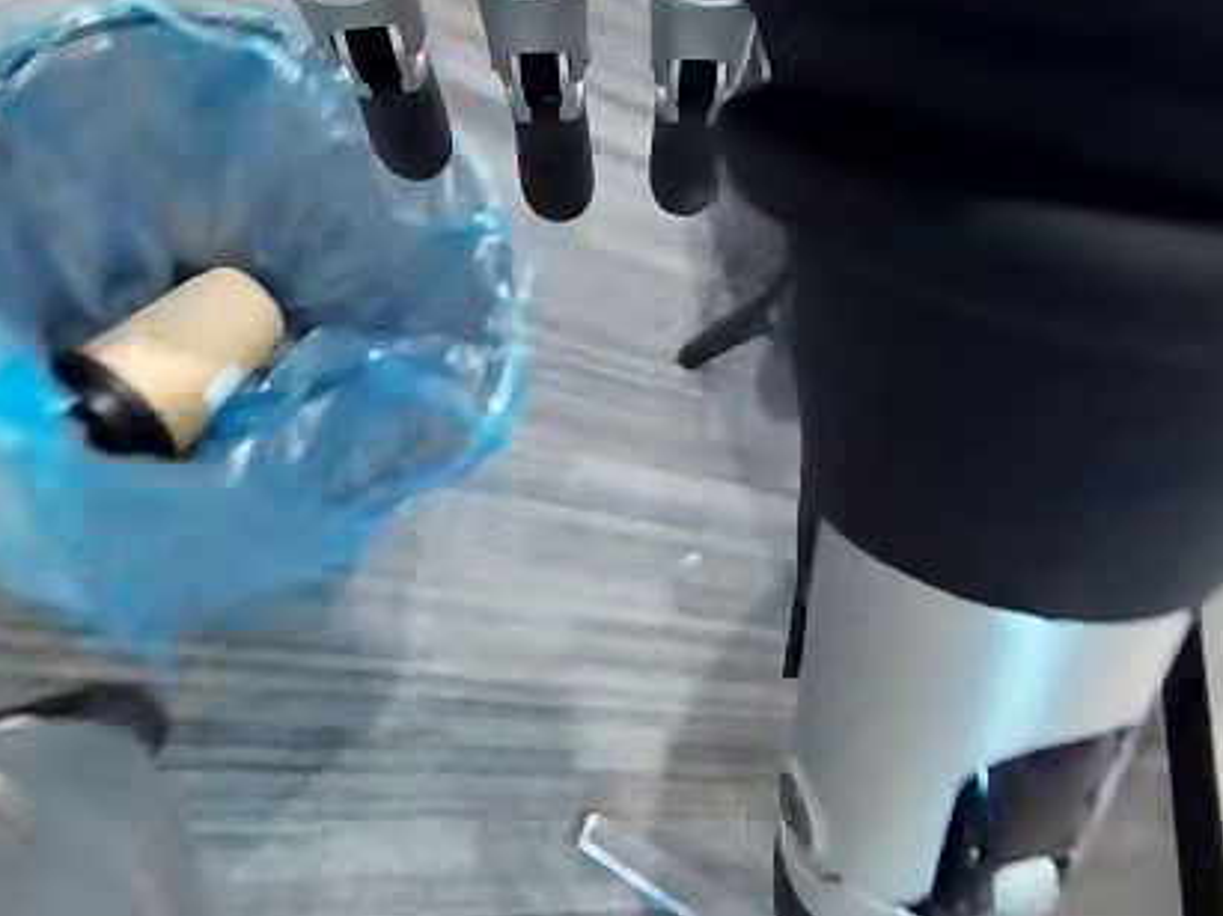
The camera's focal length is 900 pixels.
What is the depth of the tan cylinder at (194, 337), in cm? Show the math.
True size ≈ 10.0 cm
Edges: (137, 395), (250, 281)
Apparent size = √((250 − 137)² + (395 − 281)²) = 161 px
Depth = focal length × true size ÷ apparent size = 900 × 10.0 ÷ 161 = 55.9 cm
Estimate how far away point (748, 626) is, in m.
0.752
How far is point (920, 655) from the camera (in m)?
0.069
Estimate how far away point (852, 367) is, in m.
0.067
